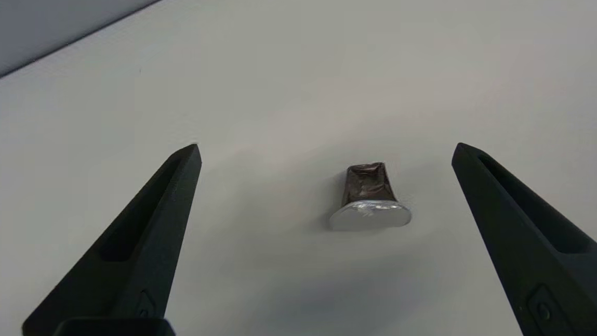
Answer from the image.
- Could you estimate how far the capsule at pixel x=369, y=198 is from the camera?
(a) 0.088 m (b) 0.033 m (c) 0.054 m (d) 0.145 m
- d
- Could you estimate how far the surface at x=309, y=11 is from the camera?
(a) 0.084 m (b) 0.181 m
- b
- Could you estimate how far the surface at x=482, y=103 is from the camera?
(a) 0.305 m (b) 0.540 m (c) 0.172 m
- c
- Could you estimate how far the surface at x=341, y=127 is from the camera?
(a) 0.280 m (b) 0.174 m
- b
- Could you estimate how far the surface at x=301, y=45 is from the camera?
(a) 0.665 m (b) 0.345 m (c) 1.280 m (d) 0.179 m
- d
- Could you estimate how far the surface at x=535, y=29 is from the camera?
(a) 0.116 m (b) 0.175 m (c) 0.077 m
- b
